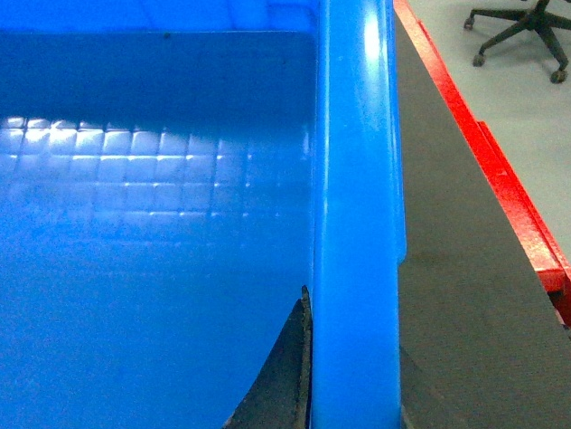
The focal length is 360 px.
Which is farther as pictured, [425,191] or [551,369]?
[425,191]

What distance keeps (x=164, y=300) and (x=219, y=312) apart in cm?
3.5

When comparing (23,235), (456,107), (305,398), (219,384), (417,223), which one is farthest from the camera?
(456,107)

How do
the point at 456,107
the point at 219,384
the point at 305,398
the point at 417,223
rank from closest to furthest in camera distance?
the point at 305,398, the point at 219,384, the point at 417,223, the point at 456,107

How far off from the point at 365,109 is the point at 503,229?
0.36 meters

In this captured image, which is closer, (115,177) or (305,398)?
(305,398)

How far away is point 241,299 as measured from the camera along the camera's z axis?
0.22 metres

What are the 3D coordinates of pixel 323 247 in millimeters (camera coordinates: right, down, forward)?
(7, 6, 68)

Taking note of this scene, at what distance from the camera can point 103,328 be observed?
21.8 centimetres

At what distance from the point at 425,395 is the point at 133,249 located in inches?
8.36

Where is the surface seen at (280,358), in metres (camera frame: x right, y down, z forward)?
(-0.001, 0.027, 0.066)

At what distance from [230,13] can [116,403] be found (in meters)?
0.26

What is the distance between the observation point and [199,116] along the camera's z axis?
0.858ft

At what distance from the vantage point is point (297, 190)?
24.7 cm

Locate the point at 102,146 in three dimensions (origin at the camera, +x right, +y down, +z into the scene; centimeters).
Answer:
(-13.2, -4.9, 26.4)

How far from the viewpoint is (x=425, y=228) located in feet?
1.25

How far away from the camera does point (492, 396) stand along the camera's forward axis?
0.28 m

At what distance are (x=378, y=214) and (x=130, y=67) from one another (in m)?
0.28

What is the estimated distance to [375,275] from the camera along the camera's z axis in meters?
0.07

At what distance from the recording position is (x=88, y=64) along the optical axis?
11.19 inches

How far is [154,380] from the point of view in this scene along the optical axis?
0.21m

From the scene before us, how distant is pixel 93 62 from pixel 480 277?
383 mm

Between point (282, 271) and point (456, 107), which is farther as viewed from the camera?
point (456, 107)
